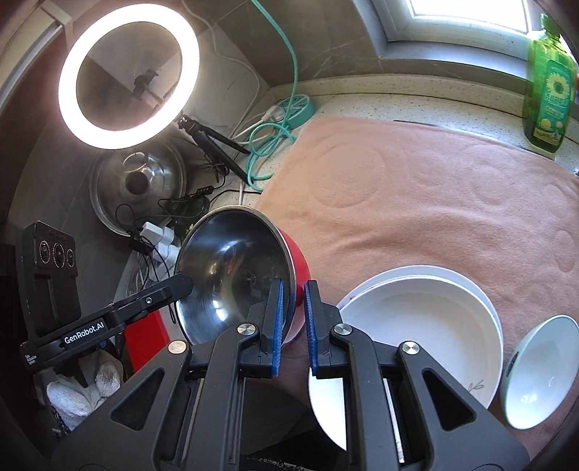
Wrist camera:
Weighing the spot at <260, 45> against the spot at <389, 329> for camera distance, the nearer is the spot at <389, 329>.
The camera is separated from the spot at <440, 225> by 21.7 cm.
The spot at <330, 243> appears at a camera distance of 28.7 cm.
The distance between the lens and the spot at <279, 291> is 10.6 cm.
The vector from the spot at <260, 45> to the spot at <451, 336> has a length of 67.9 cm.
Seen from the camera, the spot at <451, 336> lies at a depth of 15.9 cm.
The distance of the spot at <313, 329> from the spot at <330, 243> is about 21.3 cm.
